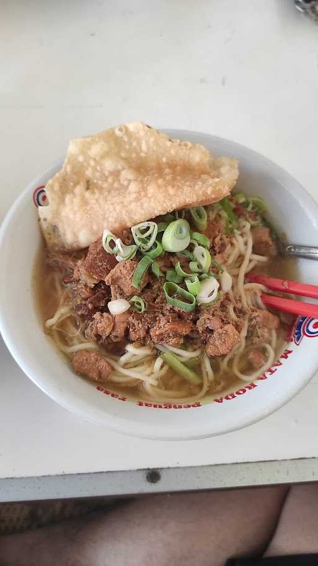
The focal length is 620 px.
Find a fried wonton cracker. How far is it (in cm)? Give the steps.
Location: (128, 183)
Endpoints: (38, 209), (234, 159)
Apparent span = √((234 − 38)² + (209 − 159)²) = 202 px
Real span ≈ 11.5 cm
Depth = focal length × real span / apparent span = 620 × 11.5 / 202 = 35.3 cm
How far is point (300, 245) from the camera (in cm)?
38.3
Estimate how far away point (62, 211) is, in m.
0.356
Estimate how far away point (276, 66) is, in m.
0.477
